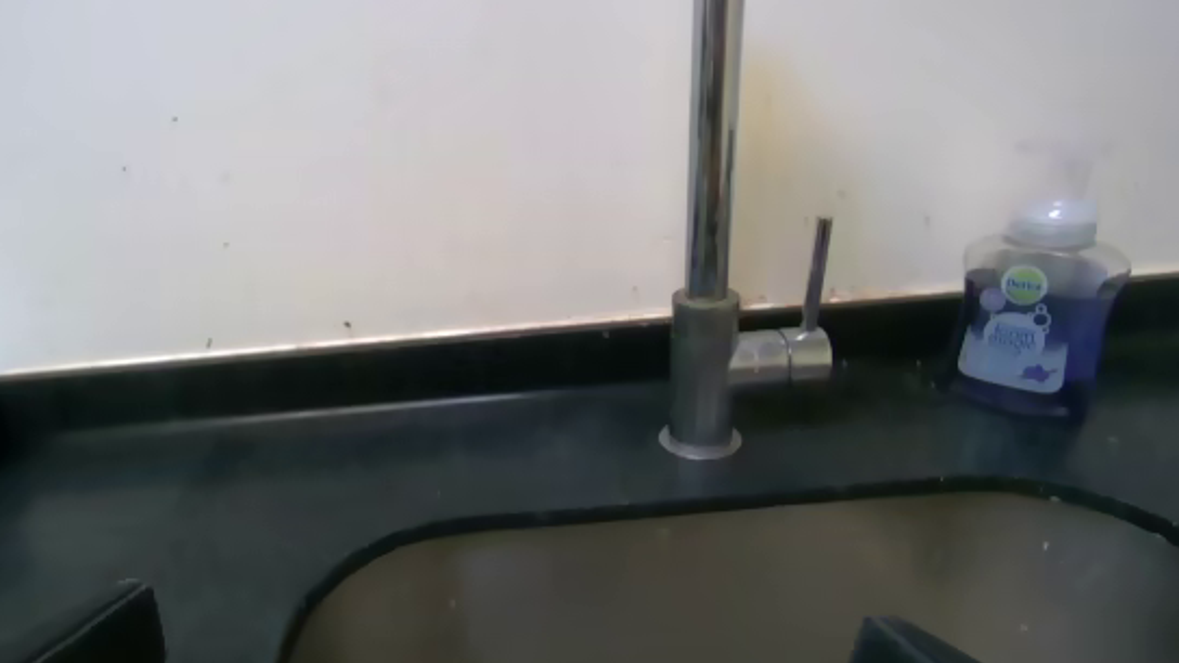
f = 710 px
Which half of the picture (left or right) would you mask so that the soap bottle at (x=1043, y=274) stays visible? Left
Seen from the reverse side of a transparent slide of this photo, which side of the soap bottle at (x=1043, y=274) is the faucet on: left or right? Right
